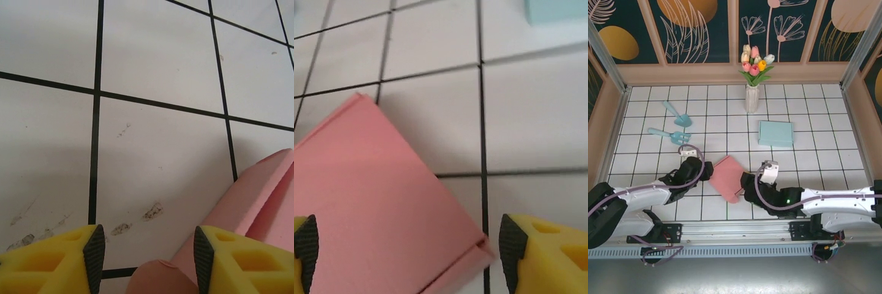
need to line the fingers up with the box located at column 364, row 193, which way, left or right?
left
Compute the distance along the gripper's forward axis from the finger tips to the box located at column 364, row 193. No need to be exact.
about 0.09 meters
